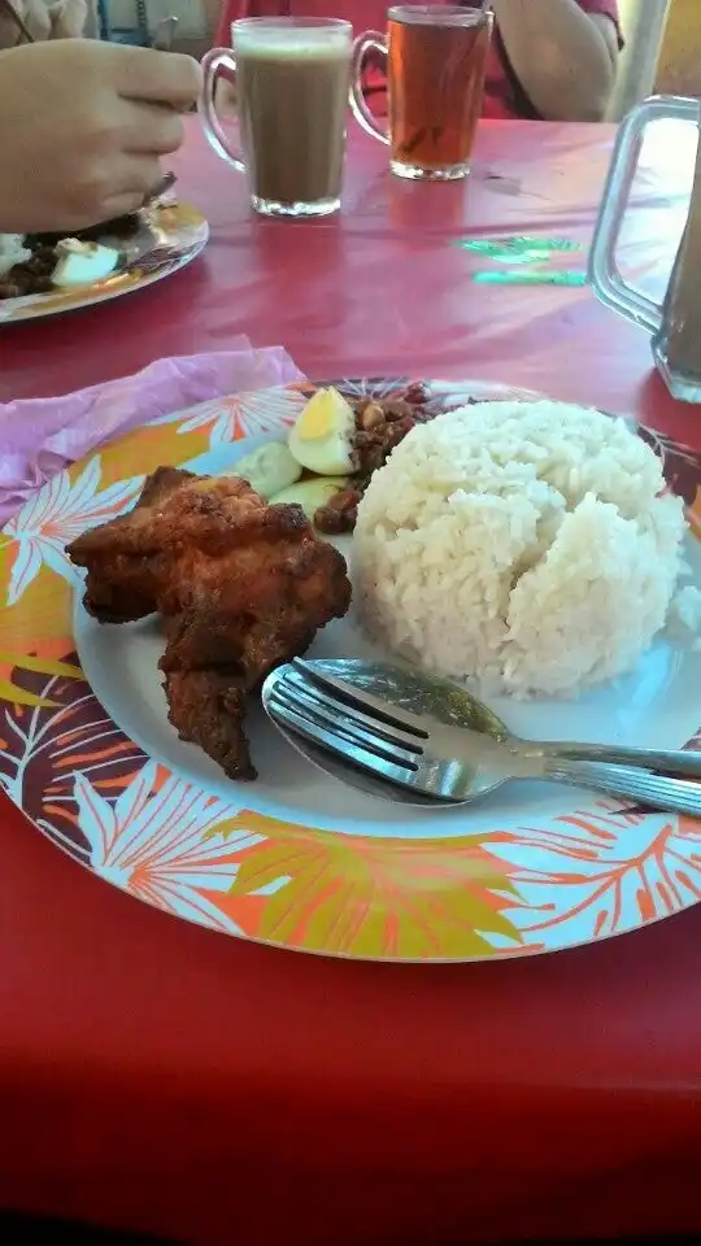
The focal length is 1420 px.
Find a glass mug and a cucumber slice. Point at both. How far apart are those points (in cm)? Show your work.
Glass mug: at (284, 110), depth ≈ 78.4 cm
Cucumber slice: at (312, 492), depth ≈ 58.6 cm
Gap across the image ≈ 23.0 cm
Depth gap = 78.4 - 58.6 = 19.8 cm
Total distance = sqrt(gap across the image^2 + depth gap^2) = sqrt(23.0^2 + 19.8^2) = 30.3 cm
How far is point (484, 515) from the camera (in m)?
0.488
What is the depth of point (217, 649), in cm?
45.1
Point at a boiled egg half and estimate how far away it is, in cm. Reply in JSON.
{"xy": [325, 435], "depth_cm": 58.9}
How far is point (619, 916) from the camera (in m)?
0.371
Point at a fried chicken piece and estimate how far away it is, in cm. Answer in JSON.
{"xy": [216, 595], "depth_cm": 45.9}
